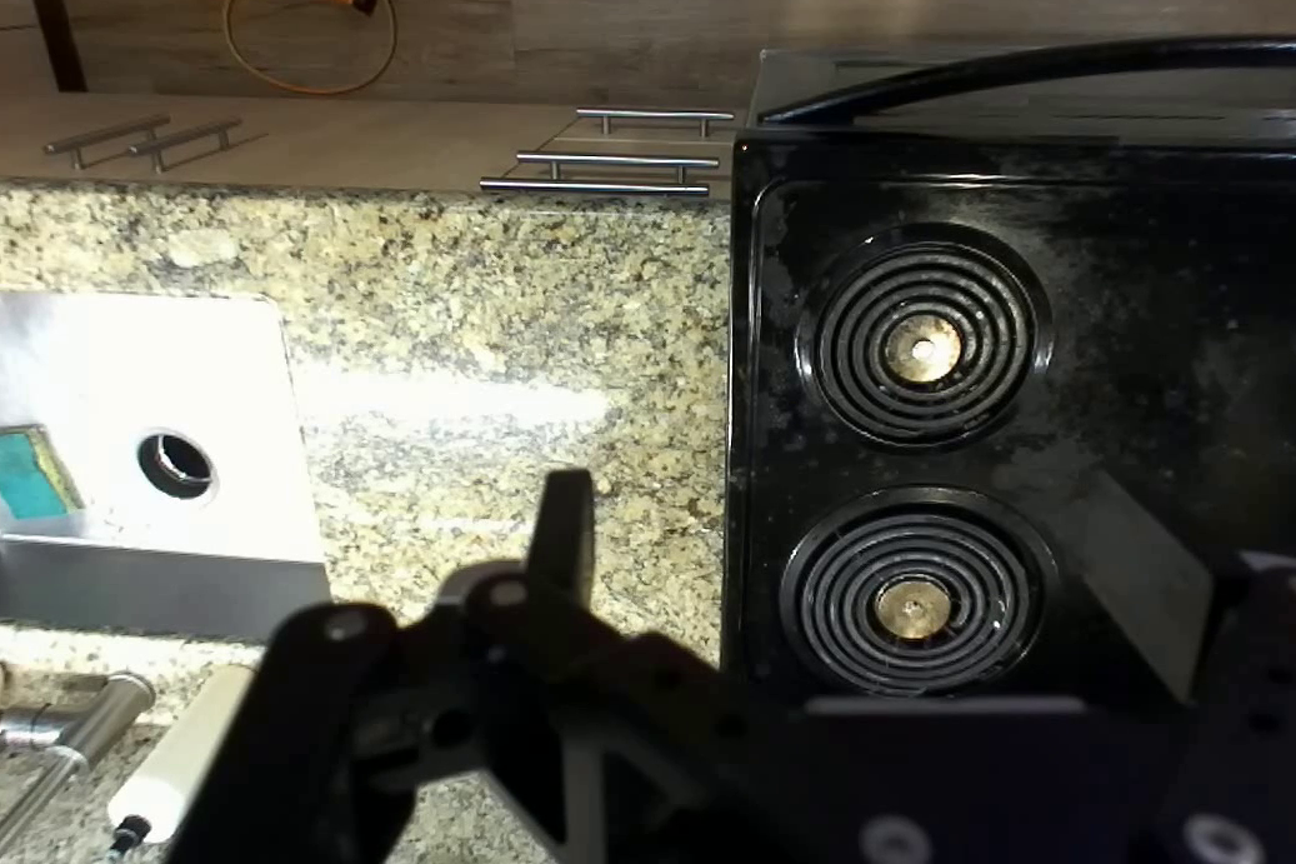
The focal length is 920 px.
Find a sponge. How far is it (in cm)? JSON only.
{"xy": [19, 470], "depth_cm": 105.3}
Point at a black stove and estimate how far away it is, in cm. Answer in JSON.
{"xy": [1181, 314], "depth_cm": 67.1}
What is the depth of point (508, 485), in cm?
84.5
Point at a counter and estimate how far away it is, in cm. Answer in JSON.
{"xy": [494, 303], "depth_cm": 76.5}
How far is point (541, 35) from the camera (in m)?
1.492
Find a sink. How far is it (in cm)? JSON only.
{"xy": [119, 388], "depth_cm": 100.4}
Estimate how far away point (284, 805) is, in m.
0.080
